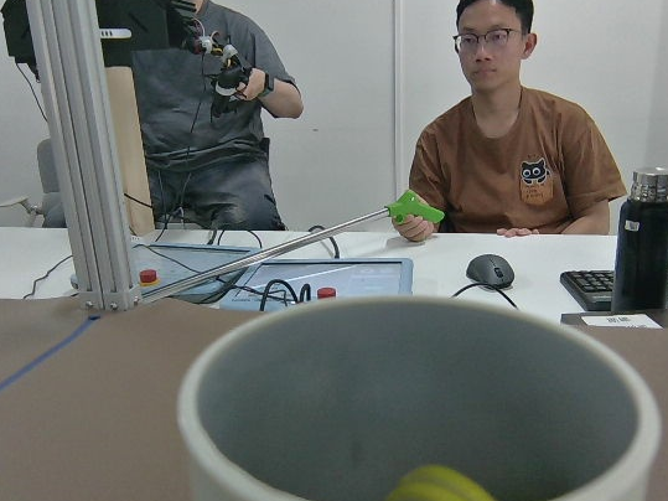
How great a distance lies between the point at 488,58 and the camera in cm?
135.3

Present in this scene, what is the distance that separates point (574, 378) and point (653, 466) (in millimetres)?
336

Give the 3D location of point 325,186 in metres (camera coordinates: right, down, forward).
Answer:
(-0.039, -0.288, 2.583)

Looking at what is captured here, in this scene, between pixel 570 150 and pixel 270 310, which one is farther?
pixel 570 150

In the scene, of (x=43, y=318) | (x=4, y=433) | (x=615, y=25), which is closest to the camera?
(x=4, y=433)

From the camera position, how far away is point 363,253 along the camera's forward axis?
1194 millimetres

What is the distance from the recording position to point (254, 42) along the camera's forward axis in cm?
169.5

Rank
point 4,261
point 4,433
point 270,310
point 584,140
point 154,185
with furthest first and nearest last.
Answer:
point 154,185
point 584,140
point 4,261
point 270,310
point 4,433

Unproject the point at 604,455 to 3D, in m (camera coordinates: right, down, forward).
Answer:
(0.055, 0.042, 0.115)

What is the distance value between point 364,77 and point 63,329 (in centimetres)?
198.8

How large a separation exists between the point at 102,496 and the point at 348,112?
7.295 feet

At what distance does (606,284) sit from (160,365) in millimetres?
704

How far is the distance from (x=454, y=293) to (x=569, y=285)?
0.19 m

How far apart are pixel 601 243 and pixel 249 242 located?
75.6cm

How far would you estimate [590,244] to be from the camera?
1.17 meters

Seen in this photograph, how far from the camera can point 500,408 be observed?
5.30 inches

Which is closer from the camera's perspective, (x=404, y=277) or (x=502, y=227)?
(x=404, y=277)

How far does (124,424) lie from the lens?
0.47m

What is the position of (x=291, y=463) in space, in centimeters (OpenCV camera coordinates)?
(-1.0, 5.2, 14.1)

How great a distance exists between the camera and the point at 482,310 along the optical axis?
0.13 metres

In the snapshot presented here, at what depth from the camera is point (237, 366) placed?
0.414 feet

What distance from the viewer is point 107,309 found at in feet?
2.26
